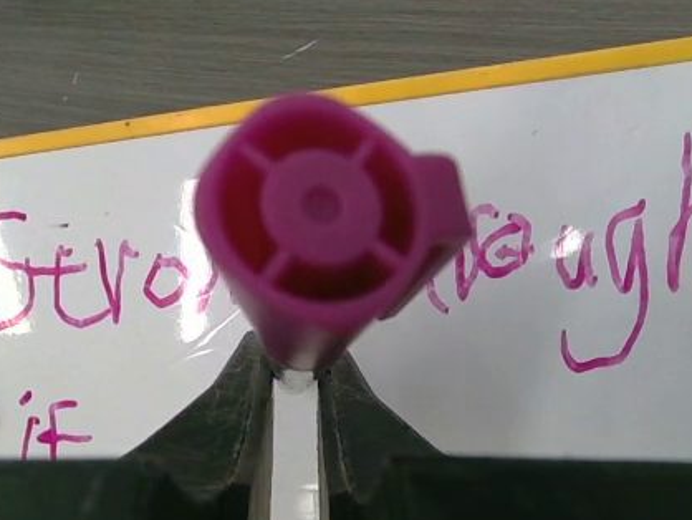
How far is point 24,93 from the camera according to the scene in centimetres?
49.1

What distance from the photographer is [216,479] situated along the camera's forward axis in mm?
69

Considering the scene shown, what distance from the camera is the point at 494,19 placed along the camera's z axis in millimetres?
371

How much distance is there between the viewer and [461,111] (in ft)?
0.576

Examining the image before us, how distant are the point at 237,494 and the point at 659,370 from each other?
0.513ft

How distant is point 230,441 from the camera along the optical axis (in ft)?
0.276

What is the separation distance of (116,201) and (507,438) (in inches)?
5.43

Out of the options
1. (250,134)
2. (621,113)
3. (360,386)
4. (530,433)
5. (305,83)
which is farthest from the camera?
(305,83)

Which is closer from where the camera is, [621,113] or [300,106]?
[300,106]

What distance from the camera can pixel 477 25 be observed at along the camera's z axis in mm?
372

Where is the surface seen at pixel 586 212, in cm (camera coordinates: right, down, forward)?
(6.4, -1.3, 17.8)

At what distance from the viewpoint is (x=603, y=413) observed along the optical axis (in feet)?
0.619

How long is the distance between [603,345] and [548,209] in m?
0.042

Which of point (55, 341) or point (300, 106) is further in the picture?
point (55, 341)

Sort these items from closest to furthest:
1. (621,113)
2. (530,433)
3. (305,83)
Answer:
1. (621,113)
2. (530,433)
3. (305,83)

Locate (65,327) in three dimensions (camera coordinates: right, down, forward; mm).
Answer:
(-92, 22, 206)

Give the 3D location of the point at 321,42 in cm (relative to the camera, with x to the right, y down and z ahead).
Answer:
(-1.5, -13.6, 40.7)

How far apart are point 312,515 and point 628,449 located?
0.102m

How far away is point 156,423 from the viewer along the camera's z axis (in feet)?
0.689

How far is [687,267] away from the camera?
17.6 cm

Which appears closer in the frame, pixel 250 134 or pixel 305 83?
pixel 250 134
